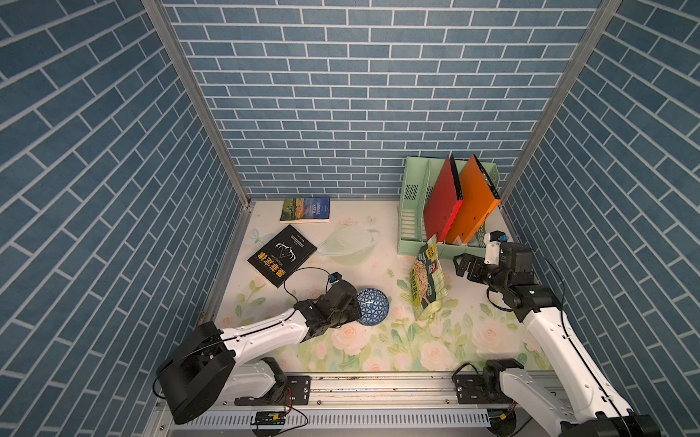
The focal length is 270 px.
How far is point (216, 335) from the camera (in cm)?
44.9
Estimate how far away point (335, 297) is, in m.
0.65
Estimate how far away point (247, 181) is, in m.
1.19
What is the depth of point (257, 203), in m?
1.22
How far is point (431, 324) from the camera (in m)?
0.87
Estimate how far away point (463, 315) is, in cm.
89.6
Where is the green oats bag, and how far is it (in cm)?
(428, 291), 81.0 cm
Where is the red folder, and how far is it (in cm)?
(445, 209), 83.9 cm
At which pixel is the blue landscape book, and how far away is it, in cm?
(295, 210), 117.9 cm
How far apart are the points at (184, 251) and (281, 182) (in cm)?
48.3
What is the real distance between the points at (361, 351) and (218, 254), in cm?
66.0
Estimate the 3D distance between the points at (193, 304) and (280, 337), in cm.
54.2
